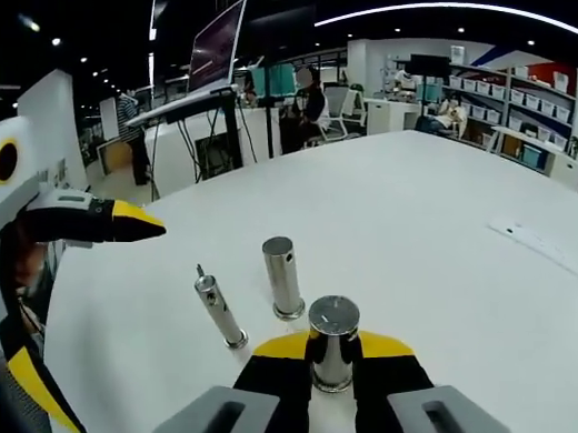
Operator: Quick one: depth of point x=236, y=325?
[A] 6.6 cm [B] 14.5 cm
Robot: [B]
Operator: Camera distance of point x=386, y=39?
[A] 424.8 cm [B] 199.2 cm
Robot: [A]
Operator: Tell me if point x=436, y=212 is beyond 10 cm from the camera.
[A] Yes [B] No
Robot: [A]
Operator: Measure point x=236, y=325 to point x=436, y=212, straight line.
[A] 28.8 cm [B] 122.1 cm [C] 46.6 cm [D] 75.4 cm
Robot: [A]
